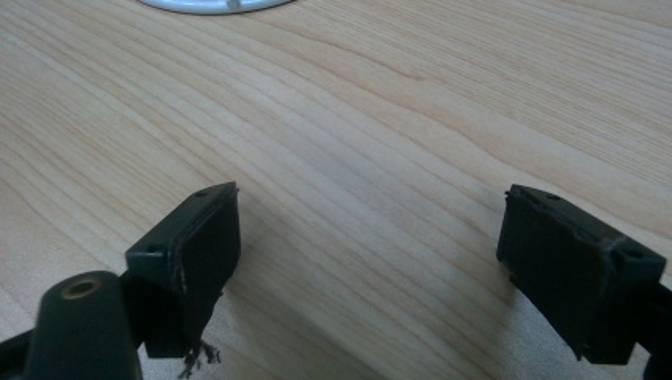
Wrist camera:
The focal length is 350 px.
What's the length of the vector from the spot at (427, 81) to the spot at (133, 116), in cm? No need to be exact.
approx. 11 cm
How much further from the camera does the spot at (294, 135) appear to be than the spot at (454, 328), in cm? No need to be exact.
approx. 3 cm
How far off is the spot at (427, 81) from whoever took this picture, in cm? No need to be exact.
approx. 14 cm
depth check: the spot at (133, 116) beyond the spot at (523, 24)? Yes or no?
no
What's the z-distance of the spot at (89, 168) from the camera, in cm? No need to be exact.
approx. 12 cm
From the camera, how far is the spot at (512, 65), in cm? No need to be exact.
approx. 14 cm
